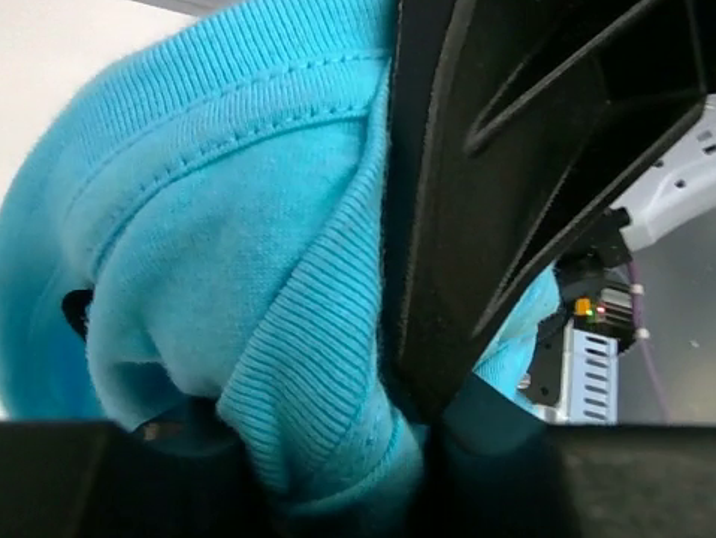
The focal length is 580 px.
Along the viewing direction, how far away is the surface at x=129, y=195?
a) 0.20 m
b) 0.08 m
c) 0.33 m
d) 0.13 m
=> b)
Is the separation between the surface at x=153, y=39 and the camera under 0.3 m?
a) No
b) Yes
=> a)
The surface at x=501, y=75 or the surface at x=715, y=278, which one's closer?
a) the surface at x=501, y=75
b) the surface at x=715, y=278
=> a)
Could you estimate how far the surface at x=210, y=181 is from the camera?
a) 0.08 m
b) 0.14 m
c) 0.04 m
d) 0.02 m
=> a)
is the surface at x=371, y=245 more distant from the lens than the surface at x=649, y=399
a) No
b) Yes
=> a)
